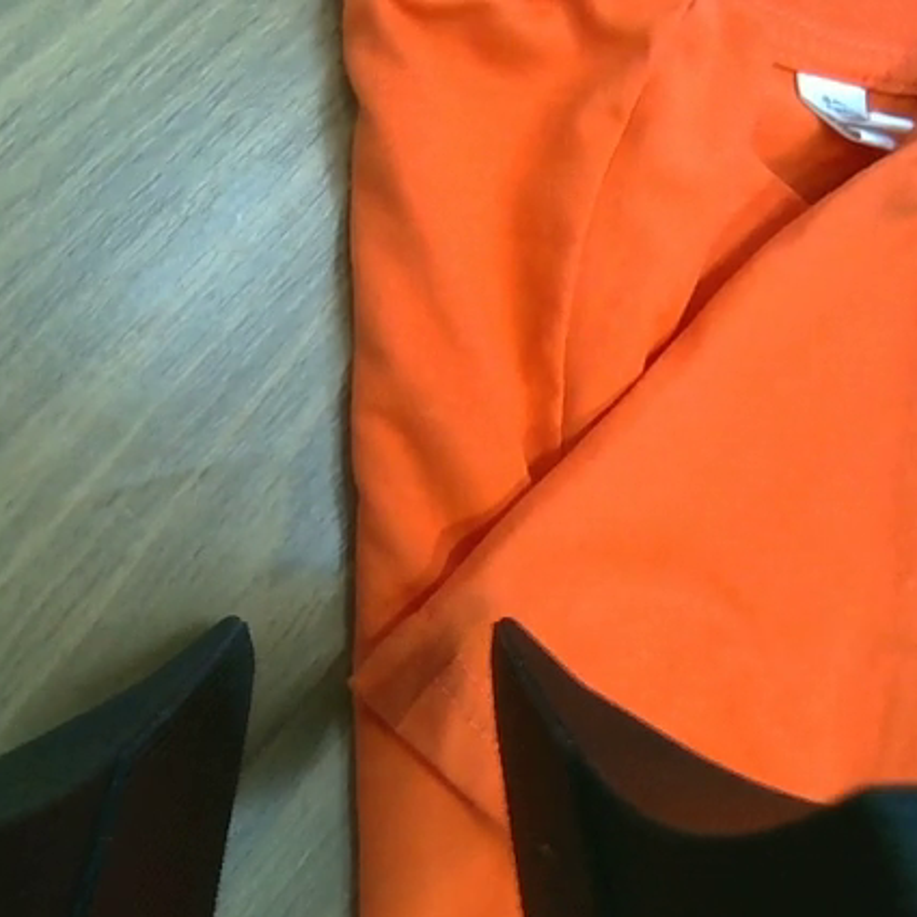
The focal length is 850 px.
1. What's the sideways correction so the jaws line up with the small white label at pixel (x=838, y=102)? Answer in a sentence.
The TCP must translate sideways to align with the small white label at pixel (x=838, y=102), by 11.2 cm right.
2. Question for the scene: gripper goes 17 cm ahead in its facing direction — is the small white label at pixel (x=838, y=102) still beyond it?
No
